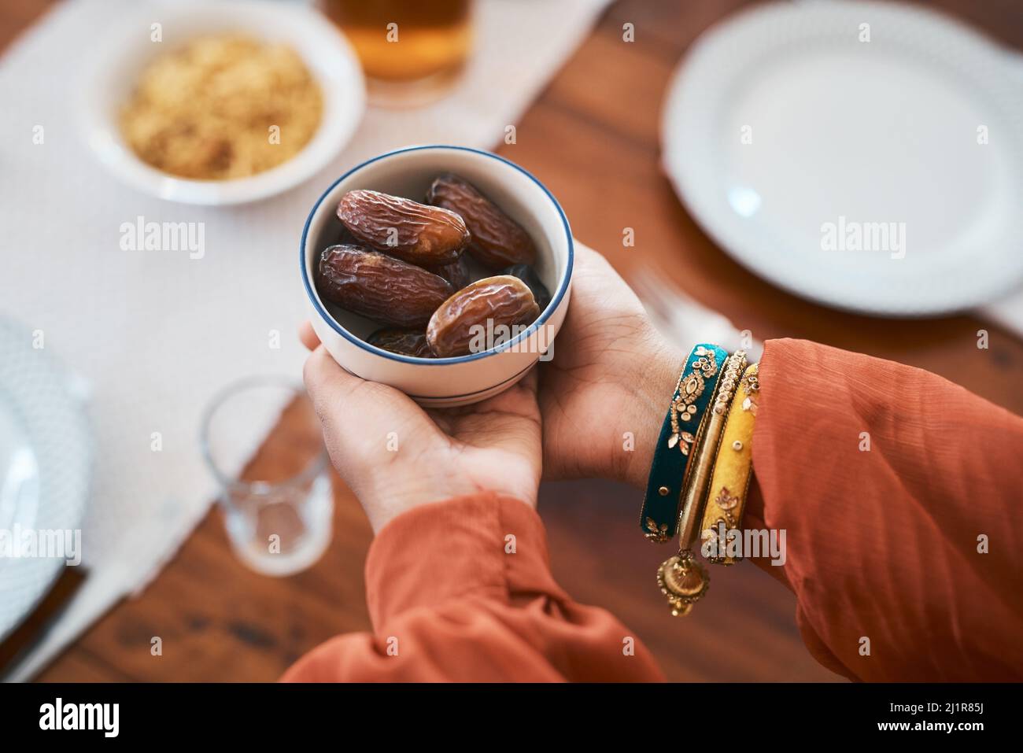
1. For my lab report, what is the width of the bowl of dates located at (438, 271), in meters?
About 0.095 meters across.
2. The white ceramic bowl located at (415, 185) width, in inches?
Maybe 3.8 inches.
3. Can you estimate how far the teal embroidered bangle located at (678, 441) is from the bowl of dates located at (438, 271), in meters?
~0.108 meters
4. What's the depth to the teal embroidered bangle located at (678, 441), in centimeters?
Approximately 46.6 centimeters.
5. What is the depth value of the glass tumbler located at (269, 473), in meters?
I'd estimate 0.558 meters.
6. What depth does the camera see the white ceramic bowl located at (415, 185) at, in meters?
The camera is 0.474 meters from the white ceramic bowl located at (415, 185).
